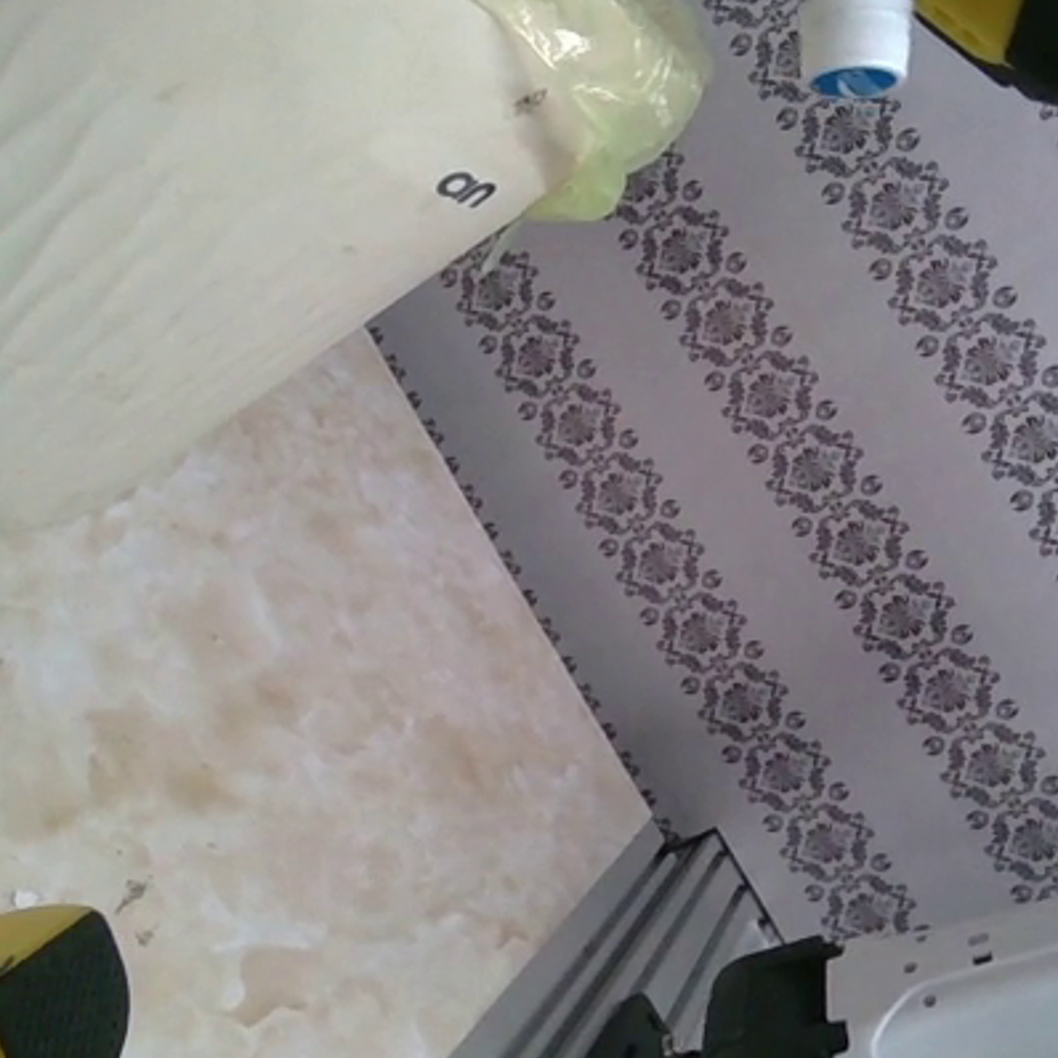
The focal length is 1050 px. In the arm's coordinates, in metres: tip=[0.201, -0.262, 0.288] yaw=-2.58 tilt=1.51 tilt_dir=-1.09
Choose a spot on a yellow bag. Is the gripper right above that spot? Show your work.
Yellow bag: at (572, 75)
Going straight down, the gripper lands: left of the picture
Gap right in the picture: about -0.050 m, ignoring height (the point only appears right of the landing spot because of the viewpoint)
Gap up in the picture: about 0.241 m
Picture right, in the arm's axes = (cos(yaw), sin(yaw)) = (cos(-2.58), sin(-2.58)) = (-0.846, -0.533)
Picture up, in the arm's axes = (-sin(yaw), cos(yaw)) = (0.533, -0.846)
Move = gap right * picture right + gap up * picture up = -0.050 * (-0.846, -0.533) + 0.241 * (0.533, -0.846) = (0.171, -0.177) m
New position = tip + move = (0.201, -0.262) + (0.171, -0.177) = (0.372, -0.439) m
Length of the move = sqrt(0.171^2 + (-0.177)^2) = 0.246 m
Lined up (within 0.02 m)? 0.246 >= 0.02, so no
